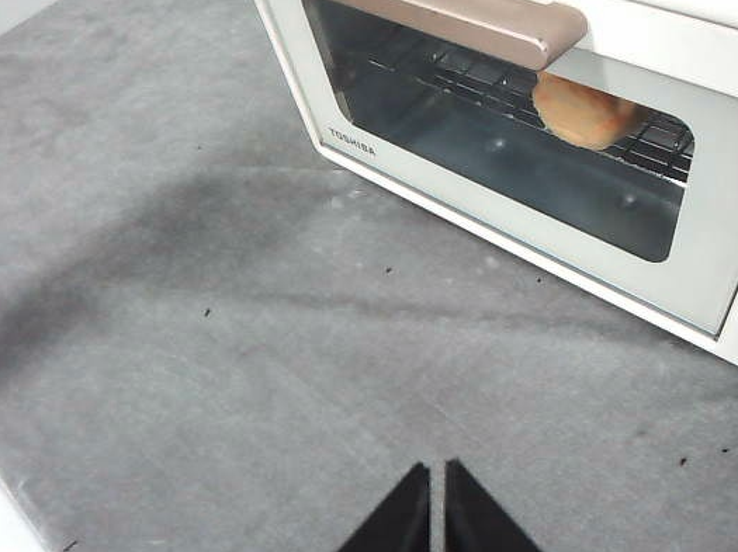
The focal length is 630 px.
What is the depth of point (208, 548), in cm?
34.1
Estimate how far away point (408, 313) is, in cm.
40.4
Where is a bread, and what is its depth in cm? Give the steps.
Position in the image: (574, 122)
Opposite edges: (533, 99), (629, 132)
Span in pixels = √((629 − 533)² + (132 − 99)²) = 102 px
Actual span ≈ 4.8 cm
Depth = focal length × actual span / span in pixels = 630 × 4.8 / 102 = 29.6 cm
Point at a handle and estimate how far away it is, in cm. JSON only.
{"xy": [522, 31], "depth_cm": 22.0}
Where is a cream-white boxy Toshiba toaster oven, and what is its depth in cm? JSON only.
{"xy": [702, 228], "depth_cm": 27.1}
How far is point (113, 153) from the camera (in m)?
0.54
